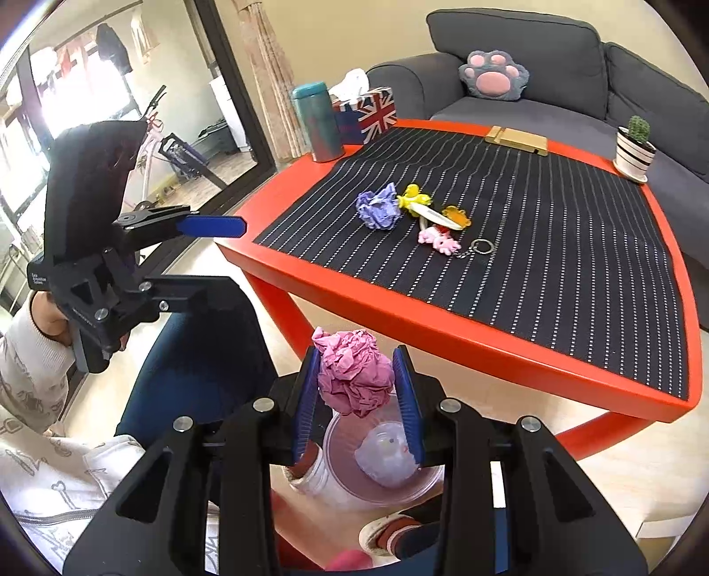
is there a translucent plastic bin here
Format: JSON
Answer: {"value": true}
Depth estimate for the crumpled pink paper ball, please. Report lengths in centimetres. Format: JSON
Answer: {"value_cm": 10.7}
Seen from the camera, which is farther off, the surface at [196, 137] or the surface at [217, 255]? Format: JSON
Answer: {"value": "surface at [196, 137]"}
